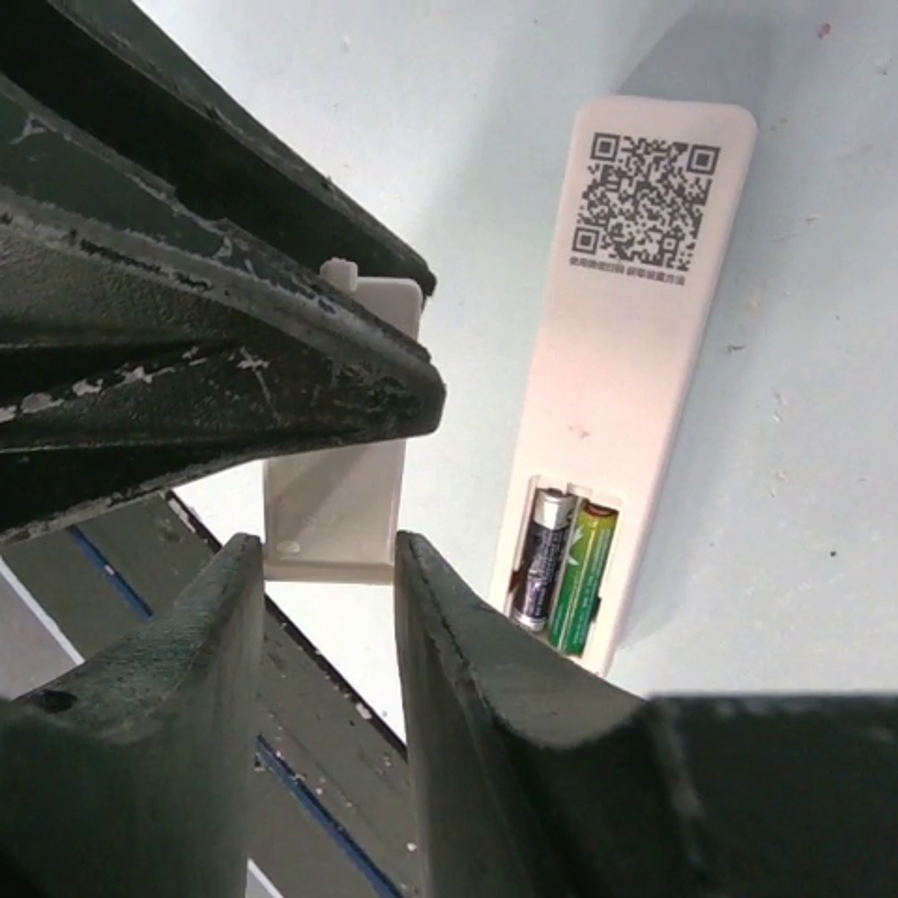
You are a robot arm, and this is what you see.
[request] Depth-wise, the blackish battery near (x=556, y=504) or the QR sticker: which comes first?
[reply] QR sticker
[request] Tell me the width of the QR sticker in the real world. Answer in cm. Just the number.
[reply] 2.5
